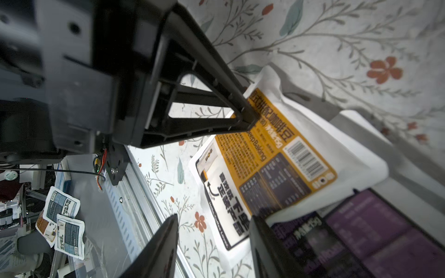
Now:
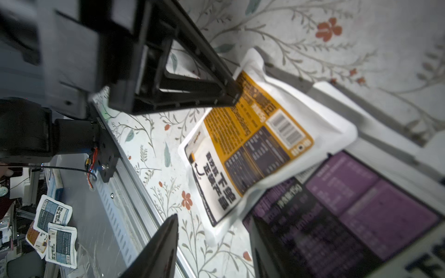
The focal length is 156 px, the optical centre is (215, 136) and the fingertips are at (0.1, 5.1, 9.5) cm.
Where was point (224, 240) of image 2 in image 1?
[240, 272]
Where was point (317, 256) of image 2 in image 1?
out of view
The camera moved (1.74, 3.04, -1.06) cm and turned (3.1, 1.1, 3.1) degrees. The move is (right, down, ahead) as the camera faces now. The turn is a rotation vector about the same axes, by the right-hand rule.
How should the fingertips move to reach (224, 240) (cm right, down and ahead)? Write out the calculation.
Match in image 1: (240, 272)
Lens distortion: small
Corrected for the turn = (240, 272) rotated by (-3.1, -1.1, -3.1) degrees = (246, 286)
Disparity in y = 286 - 240 = 46 px
Pixels from centre = 286 - 136 = 150 px
Depth = (focal length * move down - pixels from centre * move ahead) / disparity = (156 * 3.04 - 150 * (-1.06)) / 46 = (474.24 - (-159)) / 46 = 633.24 / 46 = 13.8 cm
Right of the camera: about 0.8 cm
Down from the camera: about 8.6 cm
Offset = (right, down, depth) - fingertips = (0.8, 8.6, 13.8) - (0.1, 5.1, 9.5) = (0.7, 3.5, 4.3) cm
Would closing now pinch that exact spot? no
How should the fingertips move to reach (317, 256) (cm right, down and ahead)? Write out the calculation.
Match in image 1: out of view, so can't triangulate
Estimated depth: about 9.2 cm
Right of the camera: about 6.0 cm
Down from the camera: about 6.6 cm
Offset = (right, down, depth) - fingertips = (6.0, 6.6, 9.2) - (0.1, 5.1, 9.5) = (5.9, 1.5, -0.3) cm
Would closing now pinch that exact spot? no
